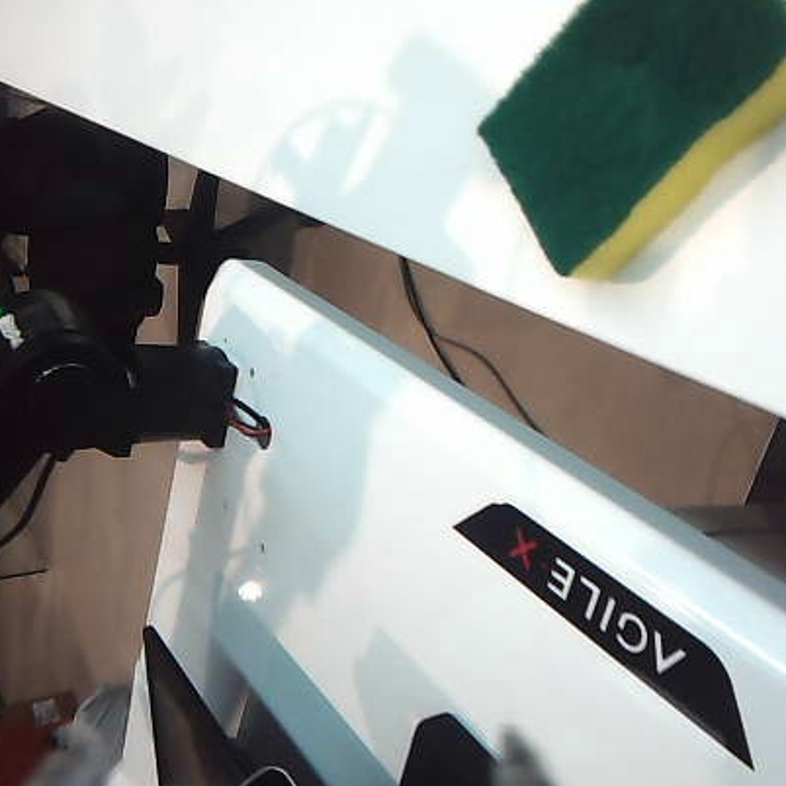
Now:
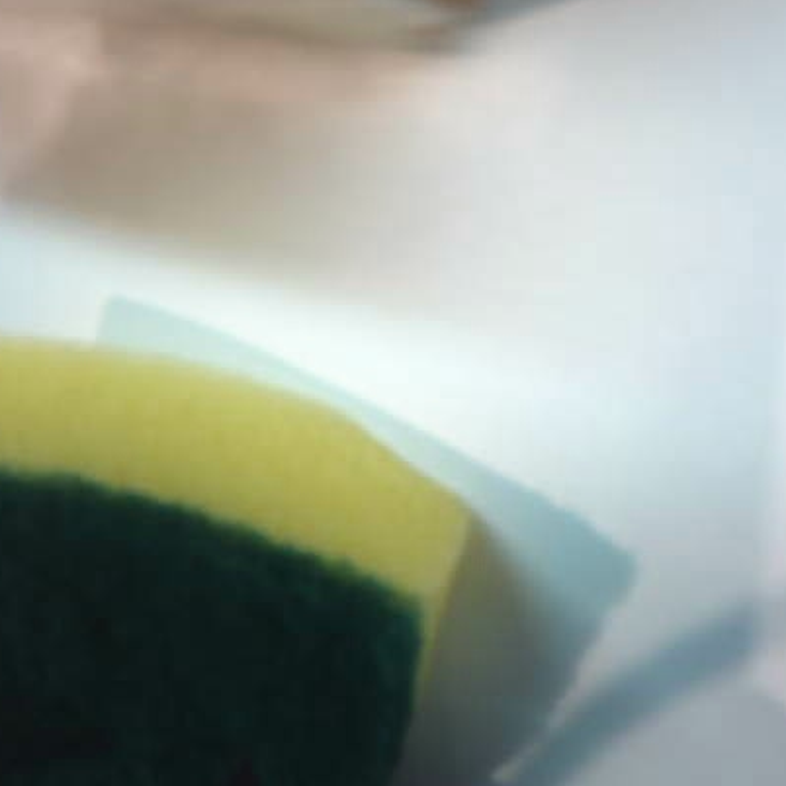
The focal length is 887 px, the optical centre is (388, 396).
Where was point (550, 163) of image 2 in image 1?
out of view
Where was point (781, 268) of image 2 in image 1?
out of view
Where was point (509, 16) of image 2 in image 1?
out of view
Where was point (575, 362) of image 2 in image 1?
out of view
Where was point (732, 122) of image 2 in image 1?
out of view
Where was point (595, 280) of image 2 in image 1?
out of view
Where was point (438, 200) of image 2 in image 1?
out of view
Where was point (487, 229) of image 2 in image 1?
out of view
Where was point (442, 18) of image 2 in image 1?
out of view
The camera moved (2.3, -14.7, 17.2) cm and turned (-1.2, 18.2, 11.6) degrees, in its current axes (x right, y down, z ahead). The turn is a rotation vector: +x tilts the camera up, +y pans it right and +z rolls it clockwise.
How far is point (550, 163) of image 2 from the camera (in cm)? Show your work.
In image 1: out of view, so can't triangulate
Estimated depth ≈ 7.3 cm
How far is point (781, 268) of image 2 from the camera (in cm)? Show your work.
In image 1: out of view, so can't triangulate
Estimated depth ≈ 6.5 cm
